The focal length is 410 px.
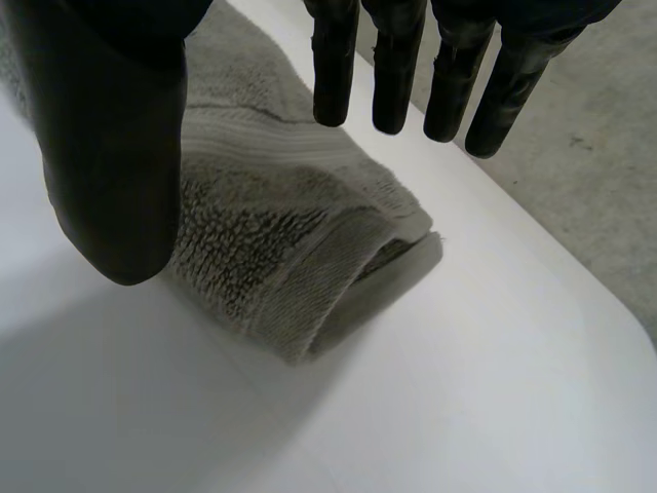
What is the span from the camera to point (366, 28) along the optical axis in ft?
2.008

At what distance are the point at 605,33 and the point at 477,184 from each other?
0.226 metres

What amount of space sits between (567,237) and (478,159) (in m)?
0.164

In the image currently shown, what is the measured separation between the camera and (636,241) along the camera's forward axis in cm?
52.5

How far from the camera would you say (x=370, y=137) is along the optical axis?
1.412 feet

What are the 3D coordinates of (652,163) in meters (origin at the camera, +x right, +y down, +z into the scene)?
(0.405, -0.098, 0.495)

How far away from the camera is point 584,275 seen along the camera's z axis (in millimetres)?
526

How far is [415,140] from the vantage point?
1.646 ft

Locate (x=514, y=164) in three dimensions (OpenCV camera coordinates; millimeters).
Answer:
(268, -111, 569)

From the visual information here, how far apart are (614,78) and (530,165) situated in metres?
0.136

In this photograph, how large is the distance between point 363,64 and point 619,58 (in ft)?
1.055

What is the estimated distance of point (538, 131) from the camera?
1.784 feet

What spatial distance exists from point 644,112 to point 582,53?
102mm

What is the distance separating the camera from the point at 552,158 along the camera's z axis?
1.786 ft

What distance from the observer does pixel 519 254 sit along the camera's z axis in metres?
0.442

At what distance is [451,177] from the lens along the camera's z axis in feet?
1.602

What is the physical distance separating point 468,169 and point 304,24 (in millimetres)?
307

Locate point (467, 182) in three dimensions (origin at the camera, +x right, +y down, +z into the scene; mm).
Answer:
(180, -77, 509)
